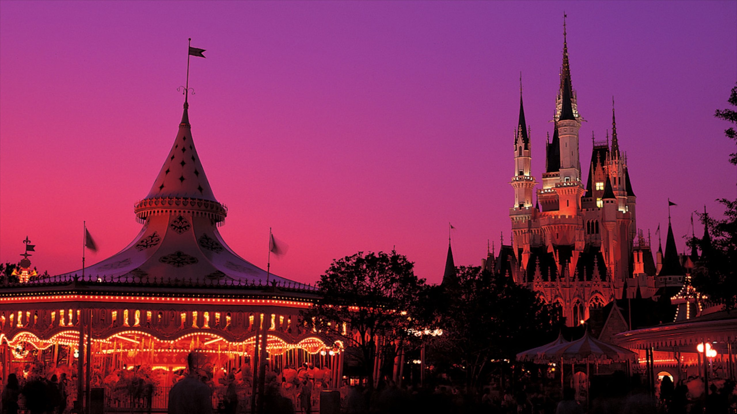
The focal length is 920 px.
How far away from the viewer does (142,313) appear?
34.0m

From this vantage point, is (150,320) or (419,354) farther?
(419,354)

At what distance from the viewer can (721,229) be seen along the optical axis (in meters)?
25.0

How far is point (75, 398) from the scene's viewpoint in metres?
31.2

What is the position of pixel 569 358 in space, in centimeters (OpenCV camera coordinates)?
(671, 505, 3070)

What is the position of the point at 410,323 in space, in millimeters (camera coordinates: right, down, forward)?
(1686, 4636, 36531)

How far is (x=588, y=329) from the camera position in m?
32.4

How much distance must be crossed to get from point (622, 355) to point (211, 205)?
18808mm

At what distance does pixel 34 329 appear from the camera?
3481cm

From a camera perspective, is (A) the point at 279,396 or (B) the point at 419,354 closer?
(A) the point at 279,396

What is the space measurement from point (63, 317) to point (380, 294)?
39.3ft

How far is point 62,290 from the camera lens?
3381cm

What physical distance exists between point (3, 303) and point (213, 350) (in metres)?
8.48

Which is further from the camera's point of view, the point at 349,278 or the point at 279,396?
the point at 349,278

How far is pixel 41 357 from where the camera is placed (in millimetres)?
41031

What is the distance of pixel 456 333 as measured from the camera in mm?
51938

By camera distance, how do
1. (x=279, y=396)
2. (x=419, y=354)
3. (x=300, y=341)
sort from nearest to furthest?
(x=279, y=396) → (x=300, y=341) → (x=419, y=354)

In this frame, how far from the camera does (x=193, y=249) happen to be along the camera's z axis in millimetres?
38688

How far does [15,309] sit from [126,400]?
741 cm

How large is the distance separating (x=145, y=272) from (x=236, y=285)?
4.11 m

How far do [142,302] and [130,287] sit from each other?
721 mm

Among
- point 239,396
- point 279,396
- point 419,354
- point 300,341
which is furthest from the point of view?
point 419,354

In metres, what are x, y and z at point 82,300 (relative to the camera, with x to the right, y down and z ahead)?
(-10.51, 3.45, 33.78)
